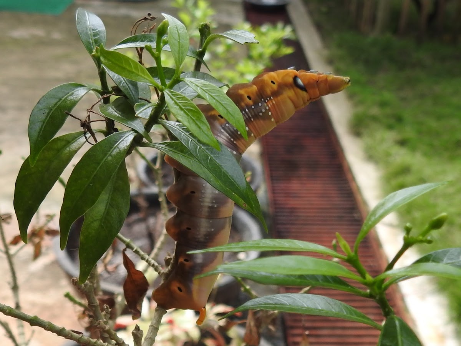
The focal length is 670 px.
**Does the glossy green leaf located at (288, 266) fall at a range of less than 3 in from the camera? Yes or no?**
No

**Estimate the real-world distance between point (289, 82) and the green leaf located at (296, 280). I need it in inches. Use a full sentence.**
A string stretched from point (289, 82) to the green leaf located at (296, 280) would measure 2.2 in.

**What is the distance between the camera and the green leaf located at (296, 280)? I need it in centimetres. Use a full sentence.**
The distance between the lens and the green leaf located at (296, 280) is 16.8 cm.

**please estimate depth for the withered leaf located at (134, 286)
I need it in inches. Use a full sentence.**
The distance from the camera to the withered leaf located at (134, 286) is 8.2 in.

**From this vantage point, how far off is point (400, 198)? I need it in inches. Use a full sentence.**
Point (400, 198) appears at a camera distance of 7.1 in.

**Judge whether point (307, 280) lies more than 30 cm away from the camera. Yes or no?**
No

